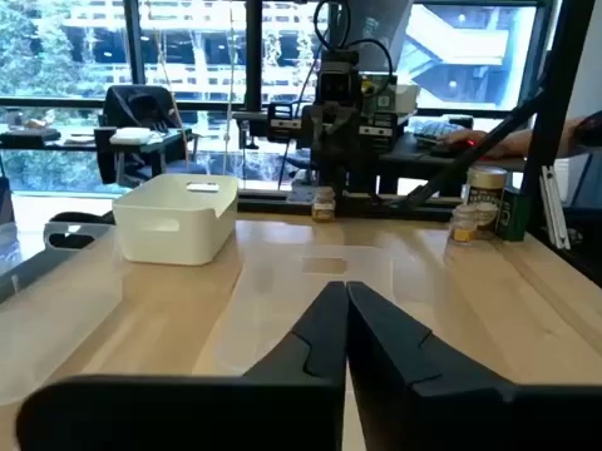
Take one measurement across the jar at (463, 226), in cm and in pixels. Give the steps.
Physical span ≈ 6.0 cm
Edge pixels: (460, 243), (467, 205)
Span in pixels = √((467 - 460)² + (243 - 205)²) = 39 px
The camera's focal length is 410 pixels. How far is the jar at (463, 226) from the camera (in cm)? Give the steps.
Depth = focal length · physical span / span in pixels = 410 · 6.0 / 39 = 63.1 cm
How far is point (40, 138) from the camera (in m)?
2.031
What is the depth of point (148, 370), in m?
0.350
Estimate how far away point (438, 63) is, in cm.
306.2
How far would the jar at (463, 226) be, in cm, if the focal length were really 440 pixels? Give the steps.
Depth = focal length · physical span / span in pixels = 440 · 6.0 / 39 = 67.7 cm
